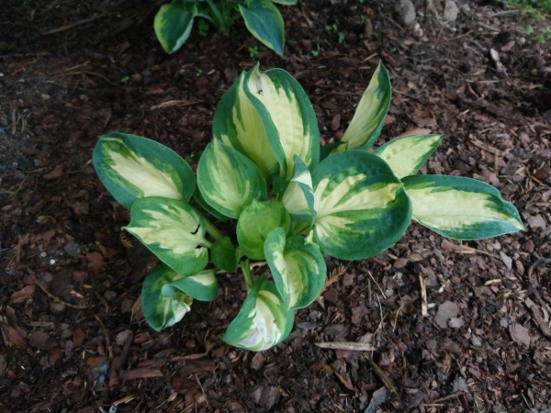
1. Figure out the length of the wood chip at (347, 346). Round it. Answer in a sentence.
A ruler laid along the wood chip at (347, 346) would read about 6 cm.
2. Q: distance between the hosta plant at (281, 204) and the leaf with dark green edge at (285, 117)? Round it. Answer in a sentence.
The vector from the hosta plant at (281, 204) to the leaf with dark green edge at (285, 117) has a length of 8 cm.
